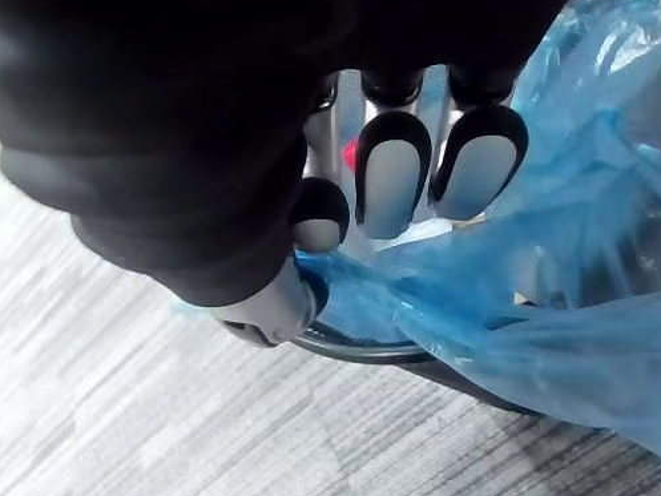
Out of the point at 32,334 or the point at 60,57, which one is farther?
the point at 32,334

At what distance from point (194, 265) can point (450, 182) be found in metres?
0.068

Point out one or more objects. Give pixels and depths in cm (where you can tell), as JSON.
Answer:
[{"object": "blue bag", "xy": [577, 327]}, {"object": "small bin", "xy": [365, 353], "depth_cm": 18.4}]

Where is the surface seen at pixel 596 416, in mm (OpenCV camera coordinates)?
(108, 69, 161)

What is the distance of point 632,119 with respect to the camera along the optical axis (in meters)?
0.174

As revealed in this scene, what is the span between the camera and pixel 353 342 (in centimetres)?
18.6

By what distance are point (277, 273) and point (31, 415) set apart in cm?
105.4

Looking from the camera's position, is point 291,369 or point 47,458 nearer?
point 291,369

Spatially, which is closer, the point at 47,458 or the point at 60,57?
the point at 60,57

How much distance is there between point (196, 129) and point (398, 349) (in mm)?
142

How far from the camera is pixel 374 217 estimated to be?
115 millimetres

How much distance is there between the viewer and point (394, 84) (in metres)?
0.087

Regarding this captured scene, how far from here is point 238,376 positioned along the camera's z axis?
61.7 cm

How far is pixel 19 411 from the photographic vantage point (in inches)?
34.60

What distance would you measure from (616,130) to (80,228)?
0.642 feet

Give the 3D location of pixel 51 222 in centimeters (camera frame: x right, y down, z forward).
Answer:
(-84.2, -7.6, 120.7)

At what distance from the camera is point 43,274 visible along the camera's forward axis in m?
1.063

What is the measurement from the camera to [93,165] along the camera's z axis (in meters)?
0.053
